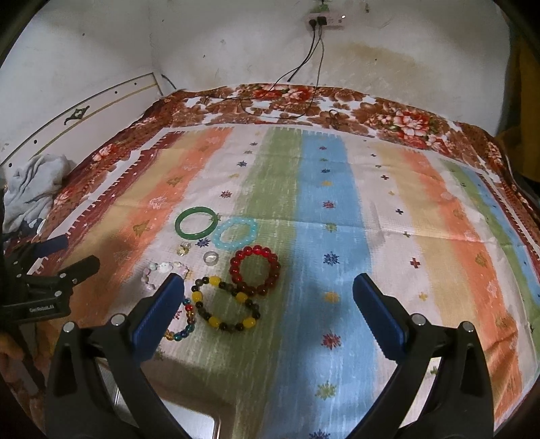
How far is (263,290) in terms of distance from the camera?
0.24 metres

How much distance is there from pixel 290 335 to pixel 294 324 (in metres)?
0.01

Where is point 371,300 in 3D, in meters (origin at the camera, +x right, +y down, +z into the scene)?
(0.050, 0.040, 0.087)

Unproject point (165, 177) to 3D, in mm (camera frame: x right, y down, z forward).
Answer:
(-247, -96, 438)

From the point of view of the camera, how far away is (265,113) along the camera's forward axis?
72.5cm

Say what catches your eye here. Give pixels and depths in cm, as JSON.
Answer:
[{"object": "bed", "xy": [338, 209], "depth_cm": 35.2}]

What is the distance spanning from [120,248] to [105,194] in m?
0.23

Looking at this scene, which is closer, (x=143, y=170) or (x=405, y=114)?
(x=143, y=170)

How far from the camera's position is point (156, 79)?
894 millimetres

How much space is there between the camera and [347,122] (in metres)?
0.70

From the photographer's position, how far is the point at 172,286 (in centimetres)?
9.5

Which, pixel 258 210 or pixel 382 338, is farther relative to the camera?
pixel 258 210

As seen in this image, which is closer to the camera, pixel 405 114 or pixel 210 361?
pixel 210 361

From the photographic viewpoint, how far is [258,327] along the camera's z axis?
21.4cm

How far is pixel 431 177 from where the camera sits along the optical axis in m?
0.44

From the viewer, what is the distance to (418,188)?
402mm

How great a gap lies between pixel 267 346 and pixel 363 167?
0.44m

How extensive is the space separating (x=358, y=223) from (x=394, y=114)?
27.48 inches
